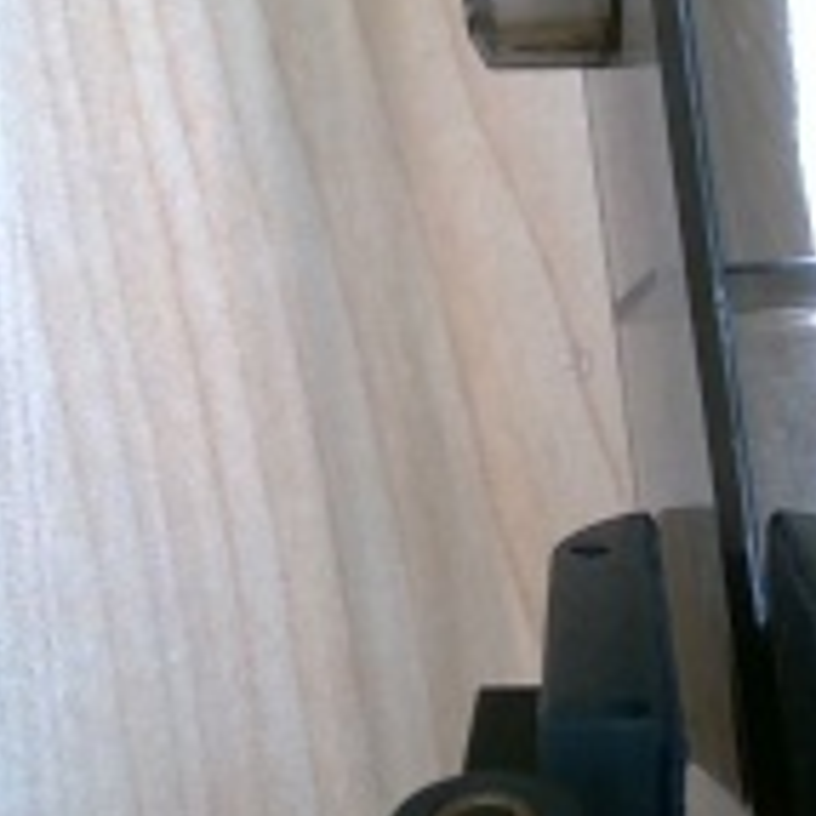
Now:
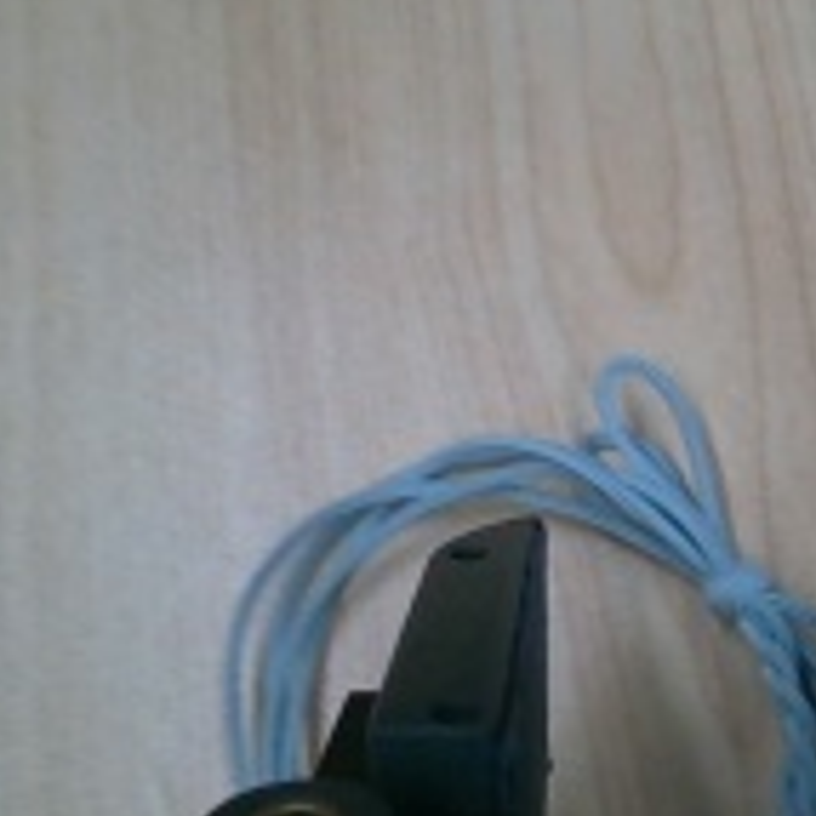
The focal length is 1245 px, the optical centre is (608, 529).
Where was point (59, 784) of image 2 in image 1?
out of view
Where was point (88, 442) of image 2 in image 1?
out of view
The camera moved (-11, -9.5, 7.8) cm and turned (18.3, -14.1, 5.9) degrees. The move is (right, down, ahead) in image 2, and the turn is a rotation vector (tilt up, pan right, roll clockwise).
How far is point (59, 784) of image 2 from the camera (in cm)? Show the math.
Match in image 1: out of view, so can't triangulate
Depth ≈ 11.9 cm
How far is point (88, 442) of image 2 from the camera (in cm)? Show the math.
Match in image 1: out of view, so can't triangulate
Depth ≈ 13.0 cm
